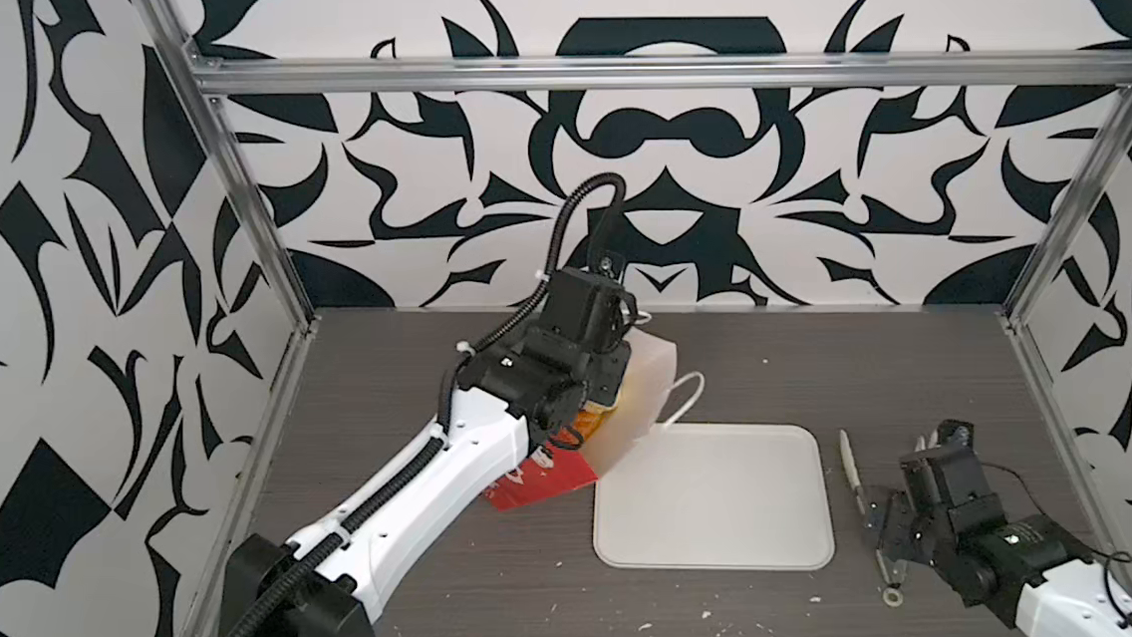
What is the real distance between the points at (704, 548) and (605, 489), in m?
0.154
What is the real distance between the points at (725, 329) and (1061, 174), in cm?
53.2
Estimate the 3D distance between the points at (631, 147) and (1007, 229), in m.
0.590
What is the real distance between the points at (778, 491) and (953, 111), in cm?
56.2
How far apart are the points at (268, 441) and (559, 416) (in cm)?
71.5
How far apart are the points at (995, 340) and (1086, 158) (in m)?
0.300
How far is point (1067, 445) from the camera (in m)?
1.128
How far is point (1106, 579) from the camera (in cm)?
54.4
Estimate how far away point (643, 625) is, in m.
0.894
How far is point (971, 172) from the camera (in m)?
1.086
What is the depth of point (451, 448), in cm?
53.2
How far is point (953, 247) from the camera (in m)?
1.186
